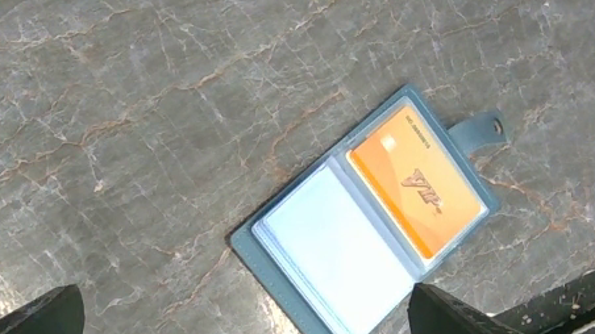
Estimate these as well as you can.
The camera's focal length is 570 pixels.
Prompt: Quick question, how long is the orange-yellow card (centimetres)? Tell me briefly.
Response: The true length of the orange-yellow card, not its pixel size, is 8.6 centimeters.

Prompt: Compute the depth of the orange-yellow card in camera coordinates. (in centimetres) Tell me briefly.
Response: The distance from the camera to the orange-yellow card is 35.7 centimeters.

